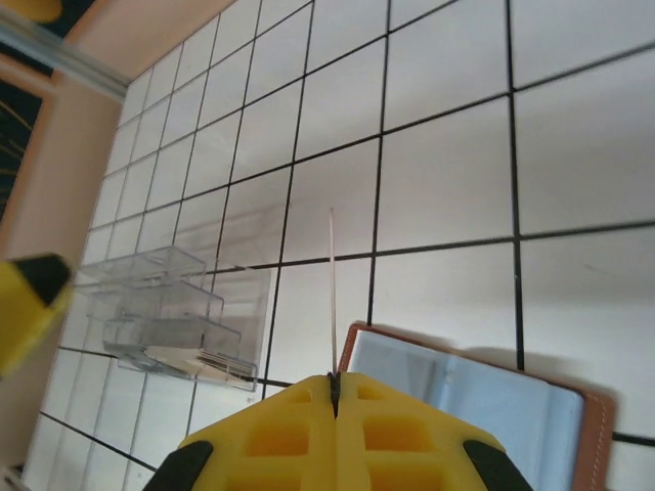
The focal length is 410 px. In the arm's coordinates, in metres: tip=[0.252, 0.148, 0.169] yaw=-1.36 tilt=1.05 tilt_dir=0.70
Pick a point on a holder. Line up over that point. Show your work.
Holder: at (480, 398)
Where the gripper would land: (528, 409)
Error right in the picture: about -0.023 m
Error up in the picture: about 0.006 m
Picture right, in the arm's axes = (cos(yaw), sin(yaw)) = (cos(-1.36), sin(-1.36)) = (0.209, -0.978)
Picture up, in the arm's axes = (-sin(yaw), cos(yaw)) = (0.978, 0.209)
Move = error right * picture right + error up * picture up = -0.023 * (0.209, -0.978) + 0.006 * (0.978, 0.209) = (0.001, 0.024) m
Goal = tip + move = (0.252, 0.148) + (0.001, 0.024) = (0.253, 0.172) m
Length of the move = sqrt(0.001^2 + 0.024^2) = 0.024 m
Lined up before moving (within 0.02 m)? 0.024 >= 0.02, so no
